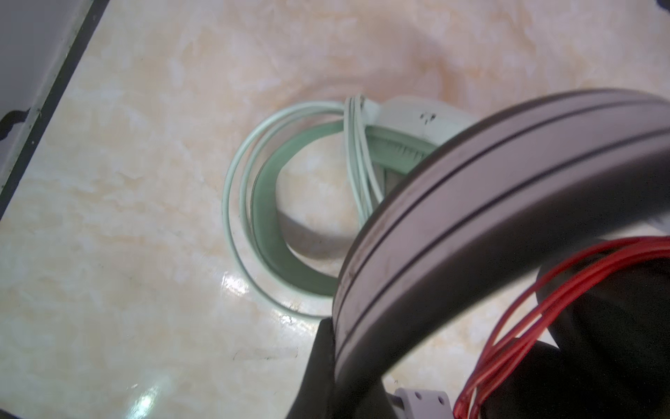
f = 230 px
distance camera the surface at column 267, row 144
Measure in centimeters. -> about 23.6 cm
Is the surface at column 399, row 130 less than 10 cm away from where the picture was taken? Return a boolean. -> false
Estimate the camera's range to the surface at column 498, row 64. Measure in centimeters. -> about 24.2 cm
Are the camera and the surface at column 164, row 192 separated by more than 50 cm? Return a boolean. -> false
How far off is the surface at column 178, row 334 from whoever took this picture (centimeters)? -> about 24.8 cm
